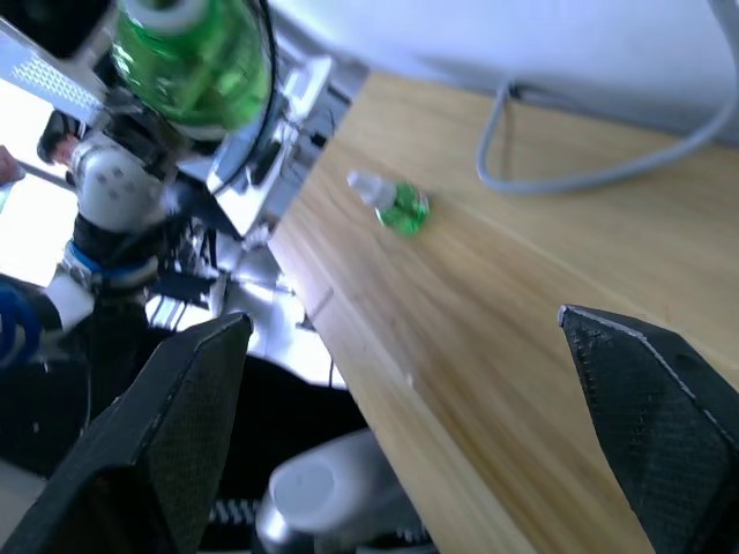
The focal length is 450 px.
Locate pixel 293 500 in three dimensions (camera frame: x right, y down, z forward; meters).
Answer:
(-0.068, 0.205, 0.410)

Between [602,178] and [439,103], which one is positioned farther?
[439,103]

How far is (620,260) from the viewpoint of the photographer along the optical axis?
26.3cm

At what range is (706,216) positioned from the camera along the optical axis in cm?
23.7

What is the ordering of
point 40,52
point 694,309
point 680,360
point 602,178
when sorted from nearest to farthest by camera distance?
point 680,360 < point 40,52 < point 694,309 < point 602,178

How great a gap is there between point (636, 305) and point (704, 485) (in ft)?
0.702

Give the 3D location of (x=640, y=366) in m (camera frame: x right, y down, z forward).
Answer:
(0.045, 0.015, 0.074)

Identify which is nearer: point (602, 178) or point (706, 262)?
point (706, 262)

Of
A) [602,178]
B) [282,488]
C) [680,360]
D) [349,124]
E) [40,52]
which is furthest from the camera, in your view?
[349,124]

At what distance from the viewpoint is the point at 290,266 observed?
560mm

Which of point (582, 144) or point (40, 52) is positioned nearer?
point (40, 52)

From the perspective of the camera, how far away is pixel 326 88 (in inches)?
31.81

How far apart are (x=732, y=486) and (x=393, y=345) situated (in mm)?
326

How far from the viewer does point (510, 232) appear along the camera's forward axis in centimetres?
33.2

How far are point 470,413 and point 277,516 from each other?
0.746 feet

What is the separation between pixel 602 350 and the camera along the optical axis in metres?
0.087

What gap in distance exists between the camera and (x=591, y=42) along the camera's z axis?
0.902 ft

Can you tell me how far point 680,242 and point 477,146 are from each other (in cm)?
19.0

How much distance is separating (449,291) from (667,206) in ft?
0.521

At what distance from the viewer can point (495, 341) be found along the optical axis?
31.0 cm

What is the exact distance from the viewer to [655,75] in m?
0.266

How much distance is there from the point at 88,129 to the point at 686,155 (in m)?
0.361

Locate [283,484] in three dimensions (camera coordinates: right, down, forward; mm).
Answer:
(-80, 195, 420)
